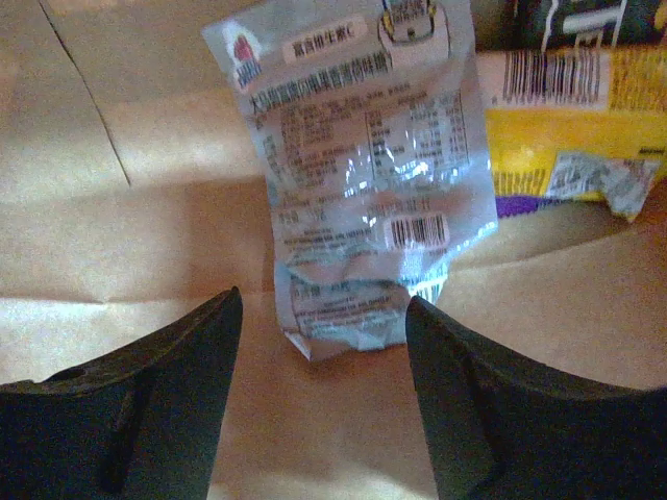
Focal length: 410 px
**Point 151,310 — depth? Measure in centimeters. Round it. Number only.**
18

**Point 373,146 — depth? Measure in centimeters. Round it. Number only.**
14

**Point 450,290 — depth? Measure in centimeters. Round it. Number only.**
18

**Point 550,95 — depth? Measure in centimeters. Round it. Number only.**
13

**Point 92,40 — depth? Measure in centimeters. Round it. Number only.**
19

